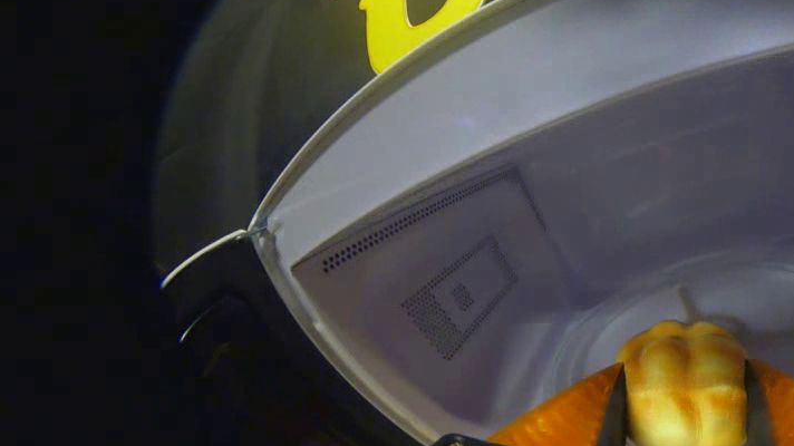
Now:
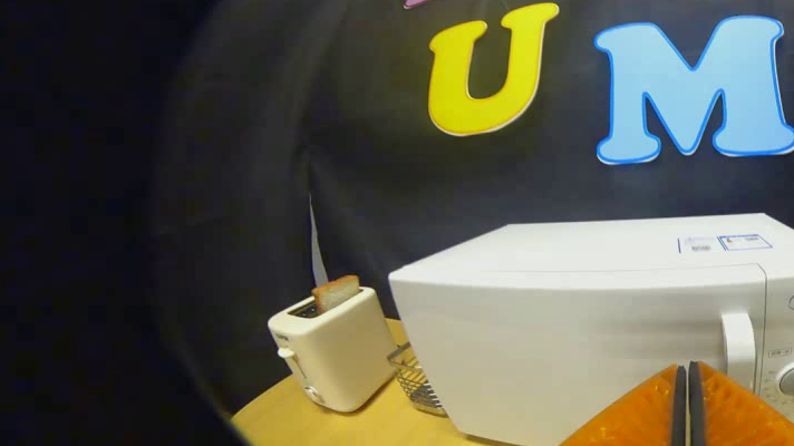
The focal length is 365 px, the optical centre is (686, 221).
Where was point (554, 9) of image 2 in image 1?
out of view
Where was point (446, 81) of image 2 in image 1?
[383, 26]
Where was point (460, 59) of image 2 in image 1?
[393, 0]
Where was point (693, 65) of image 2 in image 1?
out of view
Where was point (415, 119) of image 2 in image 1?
[357, 79]
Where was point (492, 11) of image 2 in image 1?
out of view
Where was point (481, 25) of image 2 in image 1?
out of view
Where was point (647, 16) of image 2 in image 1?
out of view
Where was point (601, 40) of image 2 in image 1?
out of view
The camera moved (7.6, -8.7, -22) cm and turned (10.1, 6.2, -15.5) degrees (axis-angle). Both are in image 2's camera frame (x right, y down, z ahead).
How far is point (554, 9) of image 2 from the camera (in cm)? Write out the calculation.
Match in image 1: out of view, so can't triangulate
Depth by eye ≈ 57.4 cm
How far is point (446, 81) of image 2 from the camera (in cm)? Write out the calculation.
Match in image 1: (383, 26)
Lens distortion: too large to triangulate
Depth by eye ≈ 58.0 cm
